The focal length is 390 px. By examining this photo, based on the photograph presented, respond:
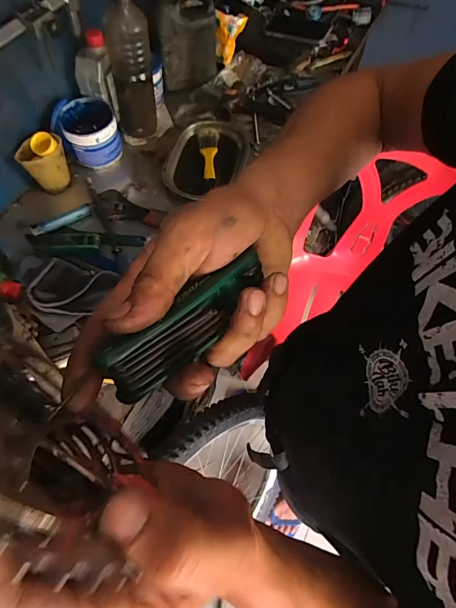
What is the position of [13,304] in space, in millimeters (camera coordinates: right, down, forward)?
(-337, -1, 609)

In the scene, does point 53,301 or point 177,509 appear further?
point 53,301

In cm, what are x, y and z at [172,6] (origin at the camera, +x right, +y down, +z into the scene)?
(-11.1, -59.6, 73.8)

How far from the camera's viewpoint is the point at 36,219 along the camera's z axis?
727 mm

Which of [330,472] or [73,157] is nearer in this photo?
[330,472]

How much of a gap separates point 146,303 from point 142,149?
71.9 centimetres

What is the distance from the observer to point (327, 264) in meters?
1.193

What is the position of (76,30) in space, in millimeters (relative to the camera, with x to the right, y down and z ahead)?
(-272, -494, 668)

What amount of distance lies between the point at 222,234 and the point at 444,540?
200 mm

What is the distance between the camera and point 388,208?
1005 mm

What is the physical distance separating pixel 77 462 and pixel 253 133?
0.819 metres

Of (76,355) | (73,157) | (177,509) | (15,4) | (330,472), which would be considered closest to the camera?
(177,509)

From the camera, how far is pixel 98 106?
0.741 m

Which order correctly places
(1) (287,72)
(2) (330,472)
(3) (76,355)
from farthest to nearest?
(1) (287,72), (2) (330,472), (3) (76,355)

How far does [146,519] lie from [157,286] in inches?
3.93

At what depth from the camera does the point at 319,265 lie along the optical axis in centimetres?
119.9

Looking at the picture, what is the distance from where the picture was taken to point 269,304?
21.9cm

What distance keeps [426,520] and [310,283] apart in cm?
102.8

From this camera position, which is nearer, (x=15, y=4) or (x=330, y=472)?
(x=330, y=472)

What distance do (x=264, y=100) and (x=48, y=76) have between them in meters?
0.434

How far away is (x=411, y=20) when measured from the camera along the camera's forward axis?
1.005 meters

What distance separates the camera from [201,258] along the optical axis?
20.6cm

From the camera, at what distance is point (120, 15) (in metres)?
0.639
